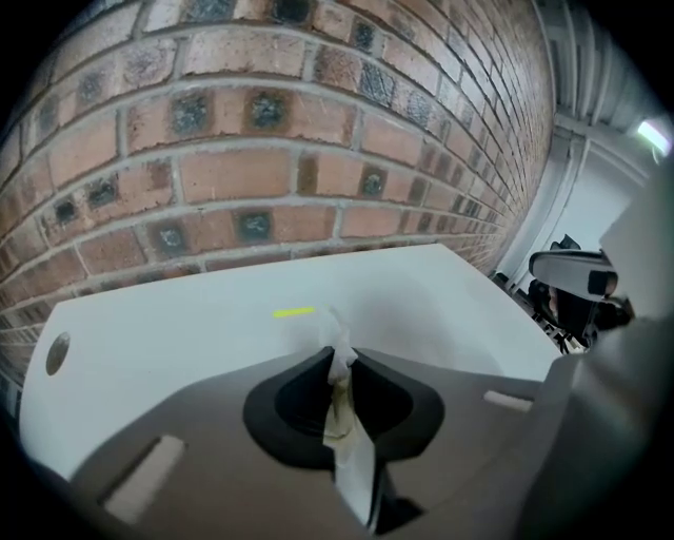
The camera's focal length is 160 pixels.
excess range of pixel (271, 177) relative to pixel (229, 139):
0.040 m.
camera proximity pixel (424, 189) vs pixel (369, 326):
Pixel (369, 326).
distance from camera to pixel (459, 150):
0.221 m.
